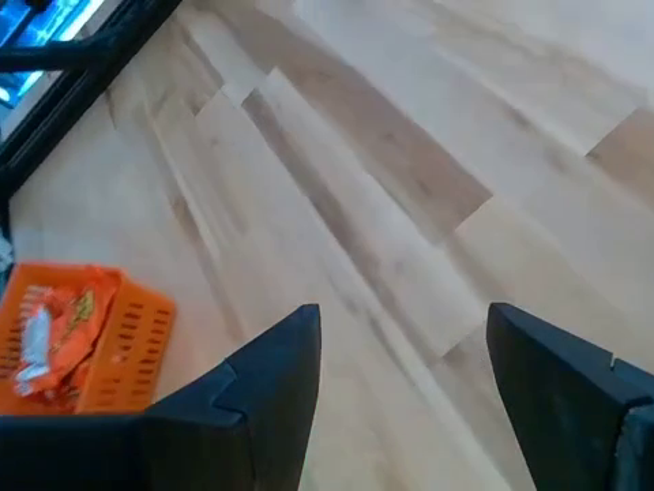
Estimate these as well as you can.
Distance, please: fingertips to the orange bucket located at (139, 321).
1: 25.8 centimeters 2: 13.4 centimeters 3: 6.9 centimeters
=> 1
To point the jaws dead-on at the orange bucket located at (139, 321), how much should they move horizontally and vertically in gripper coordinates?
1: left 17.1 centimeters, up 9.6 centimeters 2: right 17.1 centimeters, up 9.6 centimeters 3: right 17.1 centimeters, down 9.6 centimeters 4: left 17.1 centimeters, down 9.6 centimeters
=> 4
